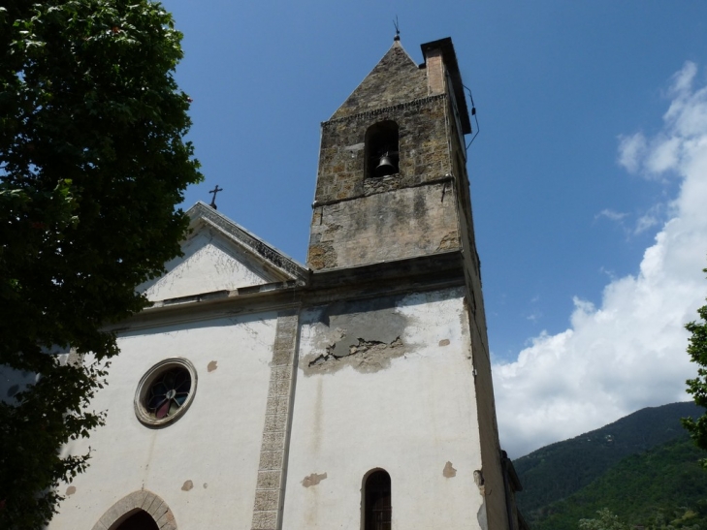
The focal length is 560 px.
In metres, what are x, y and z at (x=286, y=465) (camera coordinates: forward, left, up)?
(8.05, 0.96, -2.89)

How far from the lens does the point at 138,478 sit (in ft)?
28.3

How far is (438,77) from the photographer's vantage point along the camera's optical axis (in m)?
12.6

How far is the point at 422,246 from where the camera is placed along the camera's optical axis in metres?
9.66

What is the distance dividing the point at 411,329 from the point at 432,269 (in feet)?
3.60

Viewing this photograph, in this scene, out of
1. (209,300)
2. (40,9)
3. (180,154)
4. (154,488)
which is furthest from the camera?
(209,300)

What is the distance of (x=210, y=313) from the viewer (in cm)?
1014

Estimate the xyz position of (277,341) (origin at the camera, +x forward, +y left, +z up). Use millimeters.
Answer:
(9330, 1262, -1280)

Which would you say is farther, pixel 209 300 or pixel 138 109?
pixel 209 300

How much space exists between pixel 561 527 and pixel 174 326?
58745 mm

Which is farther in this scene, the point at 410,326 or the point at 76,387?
the point at 410,326

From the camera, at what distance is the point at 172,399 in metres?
9.53

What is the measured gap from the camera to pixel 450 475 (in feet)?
23.6

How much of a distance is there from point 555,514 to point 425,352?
217ft

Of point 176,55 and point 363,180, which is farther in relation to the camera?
point 363,180

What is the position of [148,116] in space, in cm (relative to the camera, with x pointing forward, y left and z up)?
(596, 218, 158)

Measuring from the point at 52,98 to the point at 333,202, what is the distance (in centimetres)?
605

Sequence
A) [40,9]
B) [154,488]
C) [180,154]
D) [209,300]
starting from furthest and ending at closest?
[209,300]
[154,488]
[180,154]
[40,9]

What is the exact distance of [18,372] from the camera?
34.3ft

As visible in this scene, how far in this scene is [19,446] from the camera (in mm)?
5261

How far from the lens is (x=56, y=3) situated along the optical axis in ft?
18.9

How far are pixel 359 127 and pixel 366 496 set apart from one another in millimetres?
7759

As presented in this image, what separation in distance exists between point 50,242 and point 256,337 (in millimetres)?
4596
